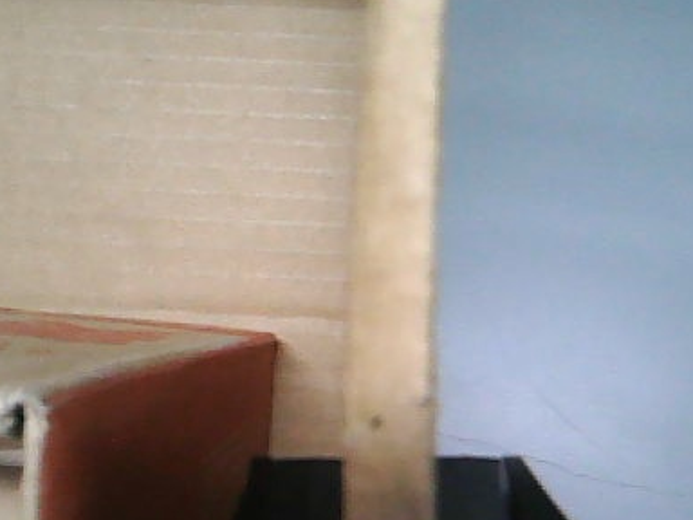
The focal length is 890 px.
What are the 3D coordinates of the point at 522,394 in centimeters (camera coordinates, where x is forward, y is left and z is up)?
(130.5, -25.9, -19.8)

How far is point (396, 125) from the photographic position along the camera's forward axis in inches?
3.91

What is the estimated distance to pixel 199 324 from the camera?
25.1 centimetres

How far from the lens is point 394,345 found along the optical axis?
9.3cm

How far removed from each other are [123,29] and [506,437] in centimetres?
110.9

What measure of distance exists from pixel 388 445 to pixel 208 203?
0.620 ft

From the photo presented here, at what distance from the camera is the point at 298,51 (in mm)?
268

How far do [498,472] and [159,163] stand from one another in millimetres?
190

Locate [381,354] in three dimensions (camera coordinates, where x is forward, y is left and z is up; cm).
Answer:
(9.3, -0.4, -1.0)

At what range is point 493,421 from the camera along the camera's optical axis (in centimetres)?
110.5

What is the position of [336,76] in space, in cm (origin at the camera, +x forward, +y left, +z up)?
(26.6, 0.3, 5.4)

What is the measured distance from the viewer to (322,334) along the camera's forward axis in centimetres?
26.0

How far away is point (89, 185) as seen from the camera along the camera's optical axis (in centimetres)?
27.3

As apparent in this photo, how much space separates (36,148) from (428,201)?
20.7 cm

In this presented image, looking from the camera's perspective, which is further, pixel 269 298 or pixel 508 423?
pixel 508 423

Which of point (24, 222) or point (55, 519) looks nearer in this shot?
point (55, 519)

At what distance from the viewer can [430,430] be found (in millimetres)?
89

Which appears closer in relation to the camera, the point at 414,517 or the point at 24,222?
the point at 414,517

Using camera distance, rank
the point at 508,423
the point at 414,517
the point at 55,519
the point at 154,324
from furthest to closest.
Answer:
the point at 508,423, the point at 154,324, the point at 55,519, the point at 414,517

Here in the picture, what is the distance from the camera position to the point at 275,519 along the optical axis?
0.099 m

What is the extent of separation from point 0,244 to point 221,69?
8.4cm

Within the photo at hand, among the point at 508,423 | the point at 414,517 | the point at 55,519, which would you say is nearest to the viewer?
the point at 414,517

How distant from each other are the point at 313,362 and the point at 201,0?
0.111 meters
